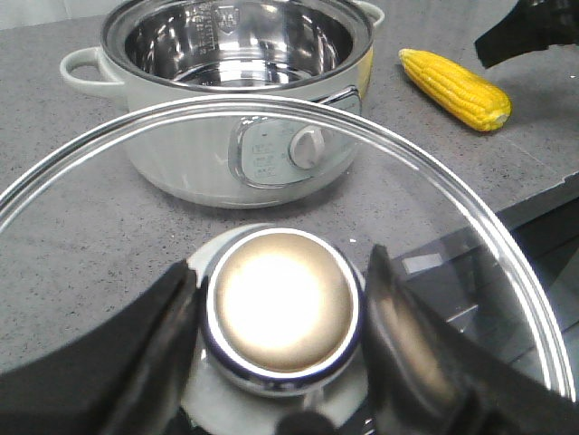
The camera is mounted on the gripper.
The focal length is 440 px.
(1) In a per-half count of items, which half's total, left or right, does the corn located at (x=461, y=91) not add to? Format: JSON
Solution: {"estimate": "left"}
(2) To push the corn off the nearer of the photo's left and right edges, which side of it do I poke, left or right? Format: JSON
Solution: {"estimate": "left"}
